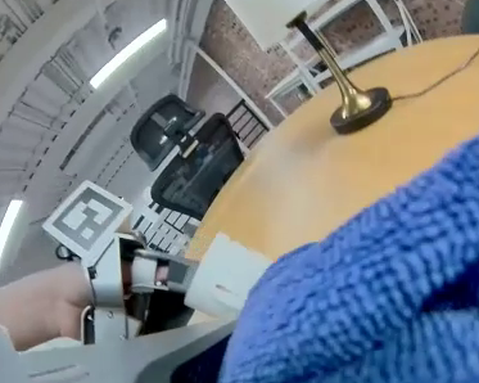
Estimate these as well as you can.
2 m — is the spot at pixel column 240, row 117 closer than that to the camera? no
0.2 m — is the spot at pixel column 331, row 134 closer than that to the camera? no
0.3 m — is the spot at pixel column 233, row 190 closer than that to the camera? no
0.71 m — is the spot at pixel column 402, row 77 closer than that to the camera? yes
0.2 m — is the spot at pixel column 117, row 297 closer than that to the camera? yes
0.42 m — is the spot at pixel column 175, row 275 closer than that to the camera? yes
